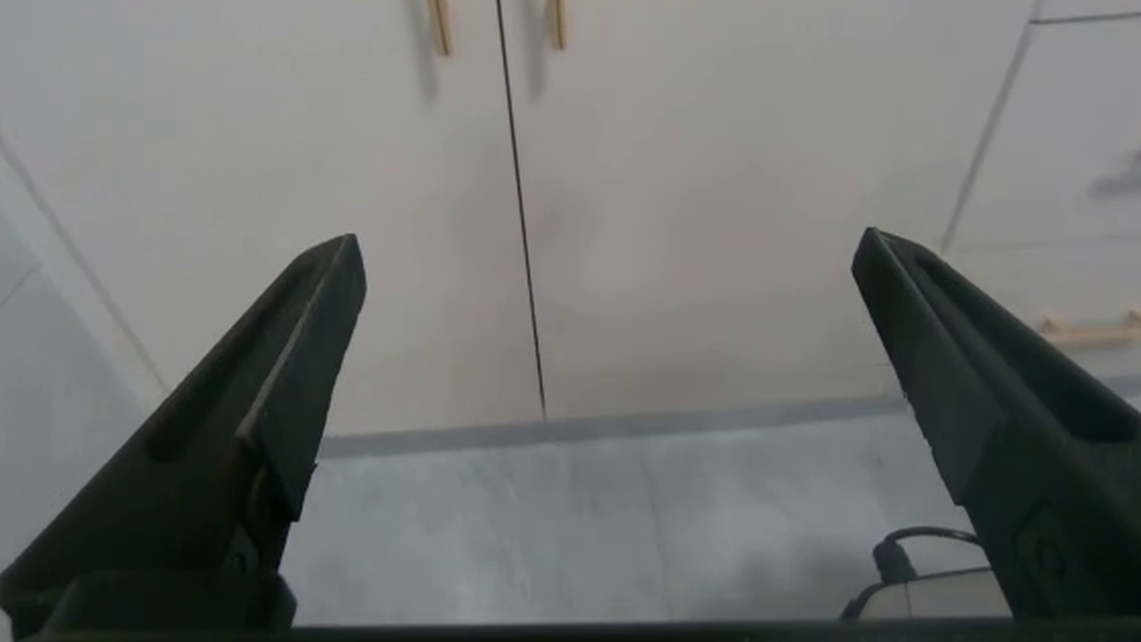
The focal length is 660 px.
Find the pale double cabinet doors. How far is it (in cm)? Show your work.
Position in the image: (729, 155)
Edges: (23, 172), (965, 172)
Span in the image = 965 - 23 = 942 px
Real span: about 80.4 cm
Distance = focal length * real span / span in the image = 660 * 80.4 / 942 = 56.3 cm
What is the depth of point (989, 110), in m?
0.559
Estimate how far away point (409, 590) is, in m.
0.766
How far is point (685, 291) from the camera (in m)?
0.668
